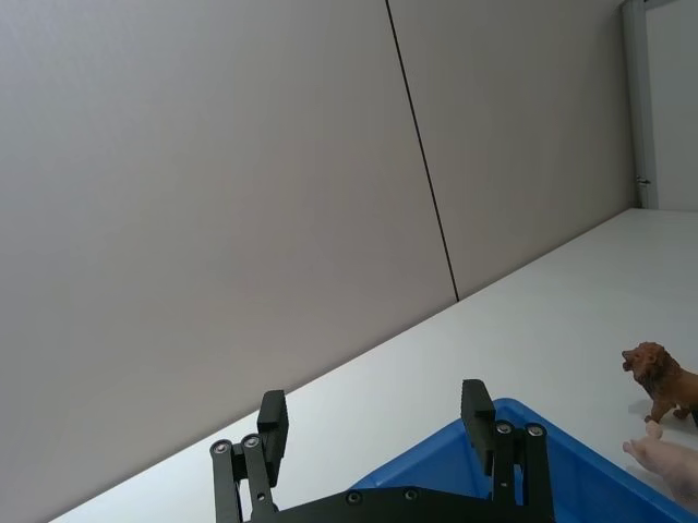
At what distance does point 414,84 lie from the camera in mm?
571

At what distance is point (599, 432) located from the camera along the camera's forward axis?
36.8 centimetres

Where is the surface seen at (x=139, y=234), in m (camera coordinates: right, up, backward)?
(-0.226, 0.022, -0.457)

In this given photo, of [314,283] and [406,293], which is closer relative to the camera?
[314,283]

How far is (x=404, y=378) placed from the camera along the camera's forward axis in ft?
1.690

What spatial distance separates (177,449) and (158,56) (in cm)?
43.7

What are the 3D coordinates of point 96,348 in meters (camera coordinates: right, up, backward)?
(-0.265, -0.097, -0.444)

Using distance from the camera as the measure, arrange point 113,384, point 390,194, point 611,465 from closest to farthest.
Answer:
1. point 611,465
2. point 113,384
3. point 390,194

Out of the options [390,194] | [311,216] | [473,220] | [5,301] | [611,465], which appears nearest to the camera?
[611,465]

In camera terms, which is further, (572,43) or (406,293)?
(572,43)

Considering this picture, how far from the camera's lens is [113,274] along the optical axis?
450 millimetres

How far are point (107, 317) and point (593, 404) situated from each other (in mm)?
490

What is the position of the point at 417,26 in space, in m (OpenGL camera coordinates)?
(0.087, 0.299, -0.558)

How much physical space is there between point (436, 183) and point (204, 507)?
47.7cm

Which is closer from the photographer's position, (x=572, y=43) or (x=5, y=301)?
(x=5, y=301)

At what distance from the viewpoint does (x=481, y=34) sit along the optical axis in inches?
23.55

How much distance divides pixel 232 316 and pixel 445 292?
1.031 feet

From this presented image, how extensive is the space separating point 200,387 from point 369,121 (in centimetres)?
38.6

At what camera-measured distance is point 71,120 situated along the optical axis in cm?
41.7

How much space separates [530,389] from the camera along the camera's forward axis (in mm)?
439

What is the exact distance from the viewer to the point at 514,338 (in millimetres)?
530

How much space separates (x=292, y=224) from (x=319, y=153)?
0.310ft

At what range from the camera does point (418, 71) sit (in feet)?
1.870
